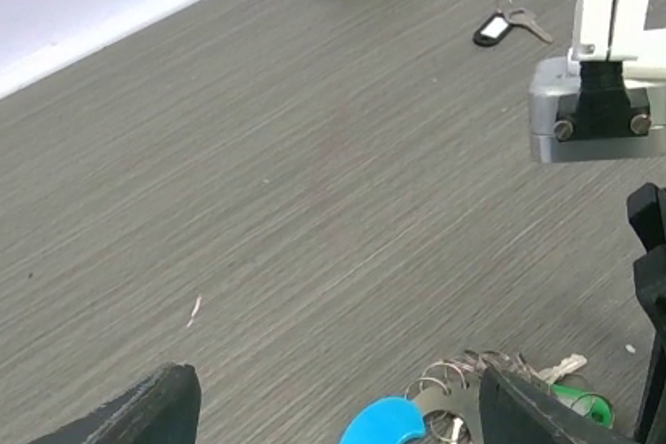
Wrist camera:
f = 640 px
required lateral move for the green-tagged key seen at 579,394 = right
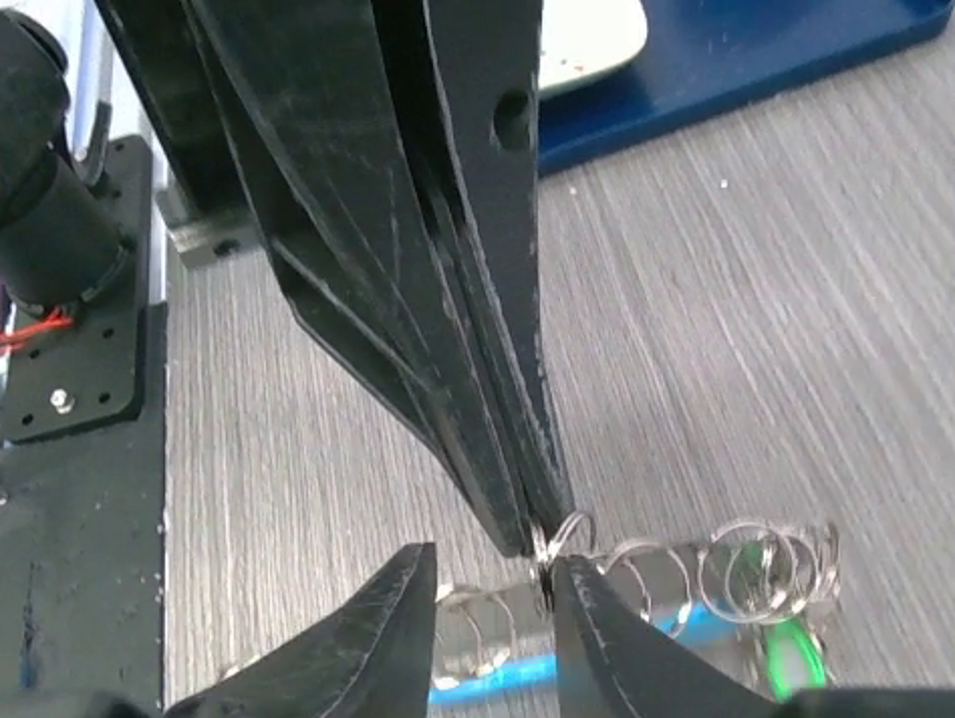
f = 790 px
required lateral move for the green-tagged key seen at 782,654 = right
